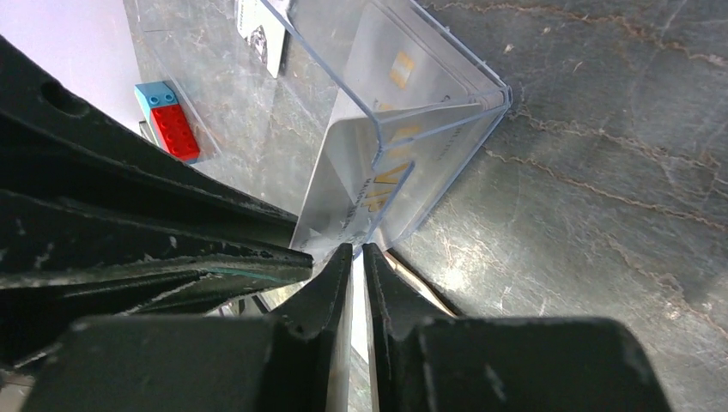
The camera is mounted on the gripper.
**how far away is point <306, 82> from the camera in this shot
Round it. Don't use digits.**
Twenty-two centimetres.

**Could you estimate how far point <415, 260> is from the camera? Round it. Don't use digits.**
Nineteen centimetres.

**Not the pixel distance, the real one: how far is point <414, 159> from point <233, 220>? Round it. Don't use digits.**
Six centimetres.

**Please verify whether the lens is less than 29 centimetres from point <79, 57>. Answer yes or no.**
No.

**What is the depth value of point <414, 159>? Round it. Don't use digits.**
Twelve centimetres.

